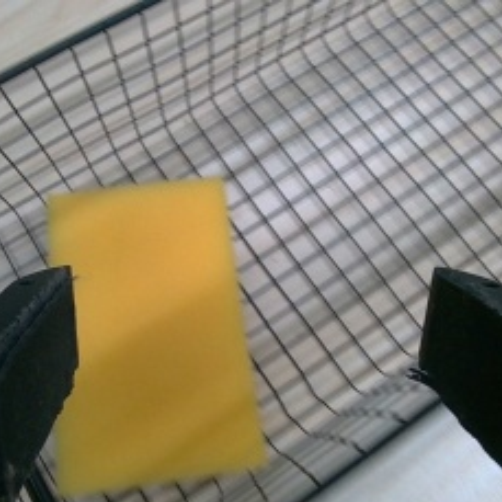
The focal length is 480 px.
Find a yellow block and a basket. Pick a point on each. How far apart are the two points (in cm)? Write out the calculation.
Yellow block: pixel (158, 421), depth ≈ 16.2 cm
Basket: pixel (426, 134), depth ≈ 22.2 cm
Offset in the image plane ≈ 16.5 cm
Depth offset = 22.2 − 16.2 = 6.0 cm
Distance = √(offset in the image plane² + depth offset²) = √(16.5² + 6.0²) = 17.6 cm
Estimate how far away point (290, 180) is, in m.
0.22
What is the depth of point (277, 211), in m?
0.21
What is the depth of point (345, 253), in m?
0.21
